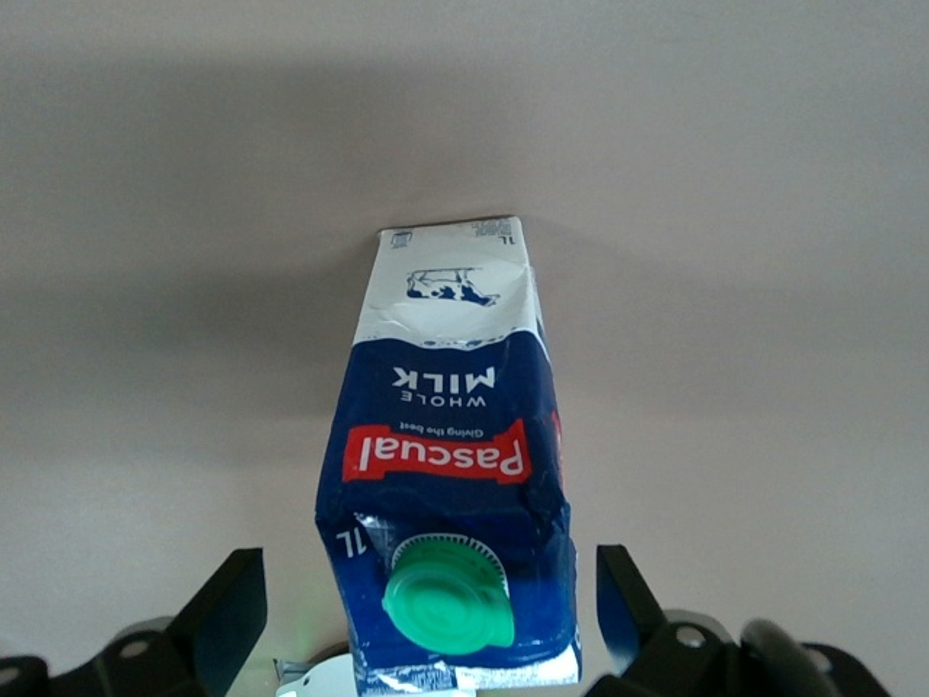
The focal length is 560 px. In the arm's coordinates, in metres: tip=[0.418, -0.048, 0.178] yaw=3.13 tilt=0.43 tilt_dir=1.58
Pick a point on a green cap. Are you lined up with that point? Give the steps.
Green cap: at (446, 590)
Where the gripper would land: (431, 555)
Offset right in the picture ≈ 0.005 m
Offset up in the picture ≈ 0.011 m, ignoring height (the point only appears below the landing spot because of the viewpoint)
Picture right, in the arm's axes = (cos(yaw), sin(yaw)) = (cos(3.13), sin(3.13)) = (-1.000, 0.012)
Picture up, in the arm's axes = (-sin(yaw), cos(yaw)) = (-0.012, -1.000)
Move = offset right × picture right + offset up × picture up = 0.005 × (-1.000, 0.012) + 0.011 × (-0.012, -1.000) = (-0.005, -0.011) m
Goal = tip + move = (0.418, -0.048) + (-0.005, -0.011) = (0.413, -0.059) m
Length of the move = √((-0.005)² + (-0.011)²) = 0.012 m
Lined up (within 0.02 m)? 0.012 < 0.02, so yes
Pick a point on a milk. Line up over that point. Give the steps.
Milk: at (449, 495)
Where the gripper would land: (431, 555)
Offset right in the picture ≈ 0.006 m
Offset up in the picture ≈ 0.026 m
Picture right, in the arm's axes = (cos(yaw), sin(yaw)) = (cos(3.13), sin(3.13)) = (-1.000, 0.012)
Picture up, in the arm's axes = (-sin(yaw), cos(yaw)) = (-0.012, -1.000)
Move = offset right × picture right + offset up × picture up = 0.006 × (-1.000, 0.012) + 0.026 × (-0.012, -1.000) = (-0.006, -0.026) m
Goal = tip + move = (0.418, -0.048) + (-0.006, -0.026) = (0.412, -0.074) m
Length of the move = √((-0.006)² + (-0.026)²) = 0.027 m
Already lined up (within 0.02 m)? 0.027 ≥ 0.02, so no
